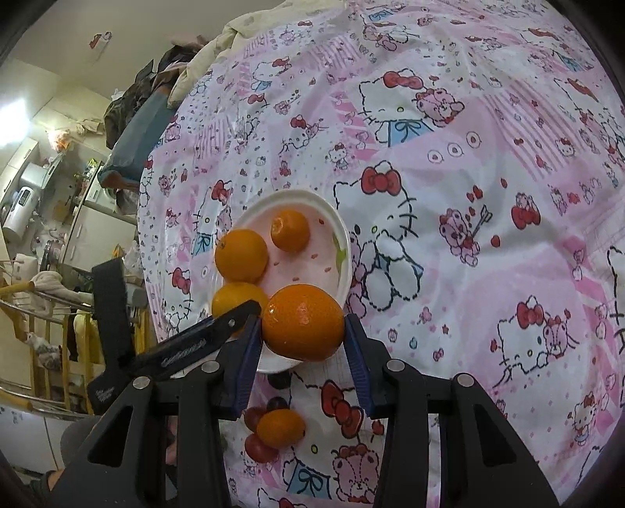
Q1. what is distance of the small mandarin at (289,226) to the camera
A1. 9in

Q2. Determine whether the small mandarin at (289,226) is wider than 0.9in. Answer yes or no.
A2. Yes

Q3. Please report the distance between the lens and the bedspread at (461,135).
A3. 7in

